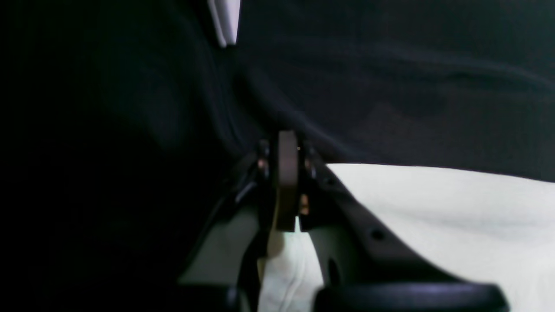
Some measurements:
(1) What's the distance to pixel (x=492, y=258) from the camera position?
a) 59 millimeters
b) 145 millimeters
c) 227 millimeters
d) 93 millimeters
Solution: c)
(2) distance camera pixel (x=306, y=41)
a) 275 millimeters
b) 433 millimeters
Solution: a)
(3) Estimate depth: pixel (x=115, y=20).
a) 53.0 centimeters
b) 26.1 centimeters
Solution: b)
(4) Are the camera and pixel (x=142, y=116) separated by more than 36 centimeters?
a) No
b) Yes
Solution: a)
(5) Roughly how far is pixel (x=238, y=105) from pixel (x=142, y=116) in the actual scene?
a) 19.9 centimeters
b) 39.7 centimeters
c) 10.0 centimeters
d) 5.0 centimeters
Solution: c)
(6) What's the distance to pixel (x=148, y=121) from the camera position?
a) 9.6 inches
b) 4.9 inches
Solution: a)
